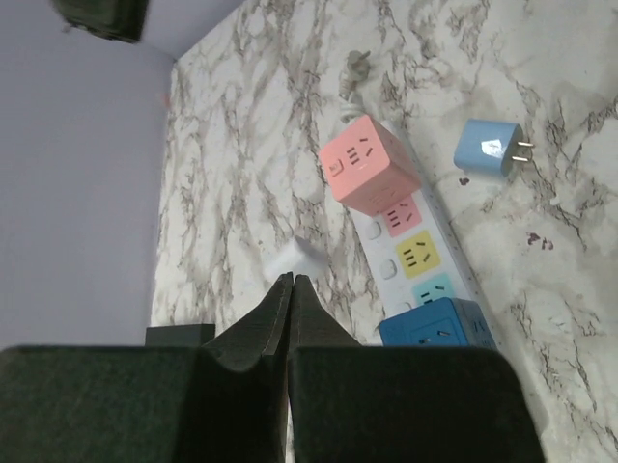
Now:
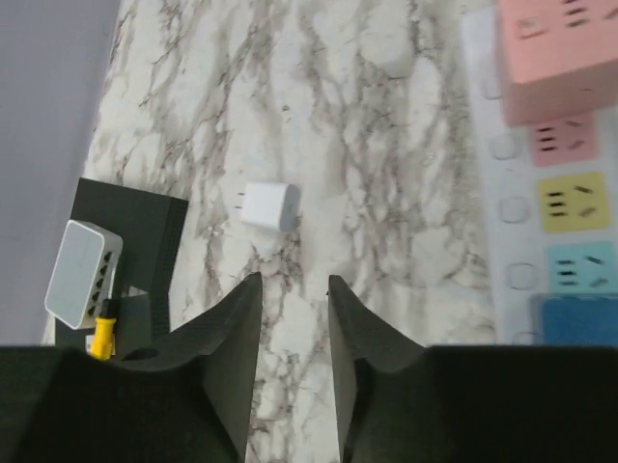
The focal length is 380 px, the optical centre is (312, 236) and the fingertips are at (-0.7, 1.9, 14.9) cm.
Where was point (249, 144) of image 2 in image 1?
[244, 272]
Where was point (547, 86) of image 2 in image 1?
[357, 195]
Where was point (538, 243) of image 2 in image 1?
[406, 287]
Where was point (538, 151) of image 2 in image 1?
[391, 227]
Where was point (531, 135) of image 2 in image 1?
[385, 218]
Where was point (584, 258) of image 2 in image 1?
[433, 288]
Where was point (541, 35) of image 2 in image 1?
[341, 172]
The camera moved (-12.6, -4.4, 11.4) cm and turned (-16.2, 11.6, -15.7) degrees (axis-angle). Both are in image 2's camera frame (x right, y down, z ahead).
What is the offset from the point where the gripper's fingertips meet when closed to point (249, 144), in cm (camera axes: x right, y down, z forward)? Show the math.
Same point in image 1: (244, 272)
Lens distortion: small
Without the rotation = (244, 272) rotated by (16.2, -11.6, 15.7) degrees = (166, 131)
Parallax in x = 166 - 249 = -83 px
Pixels from centre = 166 - 312 = -146 px
Depth = (focal length * move right - pixels from centre * move ahead) / parallax = (380 * (-12.6) - (-146) * 11.4) / (-83) = (-4788 - (-1664.4)) / (-83) = -3123.6 / (-83) = 37.6 cm
Right of the camera = (x - centre x) * depth / focal length = (249 - 312) * 37.6 / 380 = -6.2 cm
Down from the camera = (y - centre y) * depth / focal length = (144 - 236) * 37.6 / 380 = -9.1 cm
Offset = (right, down, depth) - fingertips = (-6.2, -9.1, 37.6) - (-0.7, 1.9, 14.9) = (-5.5, -11.0, 22.7) cm
Between the fingers? no
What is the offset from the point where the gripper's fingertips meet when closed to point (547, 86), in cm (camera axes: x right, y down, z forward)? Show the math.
Same point in image 1: (357, 195)
Lens distortion: small
Without the rotation = (357, 195) rotated by (16.2, -11.6, 15.7) degrees = (306, 86)
Parallax in x = 306 - 547 = -241 px
Pixels from centre = 306 - 312 = -6 px
Depth = (focal length * move right - pixels from centre * move ahead) / parallax = (380 * (-12.6) - (-6) * 11.4) / (-241) = (-4788 - (-68.4)) / (-241) = -4719.6 / (-241) = 19.6 cm
Right of the camera ≈ 12.3 cm
Down from the camera ≈ -7.9 cm
Offset = (right, down, depth) - fingertips = (12.3, -7.9, 19.6) - (-0.7, 1.9, 14.9) = (13.0, -9.8, 4.7) cm
Between the fingers? no
